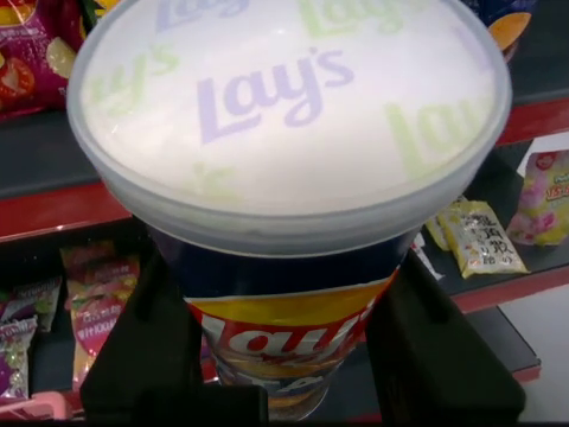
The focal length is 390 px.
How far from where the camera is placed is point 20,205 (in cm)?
34.0

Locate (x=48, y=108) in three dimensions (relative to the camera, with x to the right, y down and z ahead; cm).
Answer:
(-30.1, -13.4, 46.5)

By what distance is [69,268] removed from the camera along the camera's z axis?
30.19 inches

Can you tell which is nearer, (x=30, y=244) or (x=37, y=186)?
(x=37, y=186)

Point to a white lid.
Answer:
[283,107]

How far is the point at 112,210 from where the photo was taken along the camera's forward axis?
14.24 inches

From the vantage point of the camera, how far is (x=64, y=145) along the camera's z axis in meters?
0.40

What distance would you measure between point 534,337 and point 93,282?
131.1 cm

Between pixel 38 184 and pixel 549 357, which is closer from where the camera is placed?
pixel 38 184

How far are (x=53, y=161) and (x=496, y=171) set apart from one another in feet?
3.24

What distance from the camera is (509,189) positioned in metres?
0.96

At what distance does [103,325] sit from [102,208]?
1.267 feet

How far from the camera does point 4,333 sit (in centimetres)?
63.8

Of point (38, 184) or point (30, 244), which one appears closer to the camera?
point (38, 184)

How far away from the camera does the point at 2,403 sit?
0.57 m

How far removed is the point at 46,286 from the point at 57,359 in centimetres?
17.4

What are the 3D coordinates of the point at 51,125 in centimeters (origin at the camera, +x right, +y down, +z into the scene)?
(-28.0, -10.7, 44.0)

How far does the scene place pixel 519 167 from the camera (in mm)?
1010
